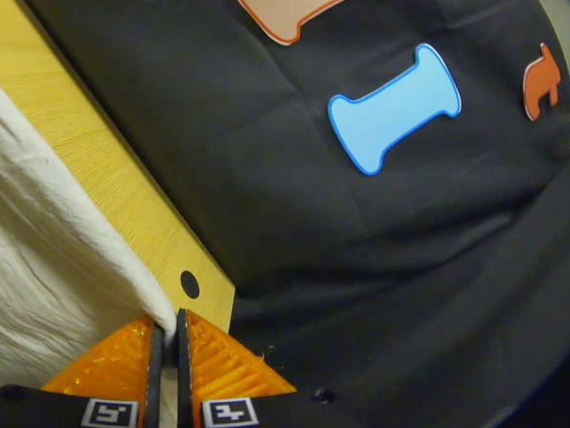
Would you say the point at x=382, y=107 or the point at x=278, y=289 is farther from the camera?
The point at x=278, y=289
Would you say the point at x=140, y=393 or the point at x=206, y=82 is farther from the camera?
The point at x=206, y=82
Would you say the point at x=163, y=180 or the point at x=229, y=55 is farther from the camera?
The point at x=163, y=180
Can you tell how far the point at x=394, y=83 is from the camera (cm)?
50.4 centimetres
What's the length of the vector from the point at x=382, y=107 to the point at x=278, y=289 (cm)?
50.6 centimetres
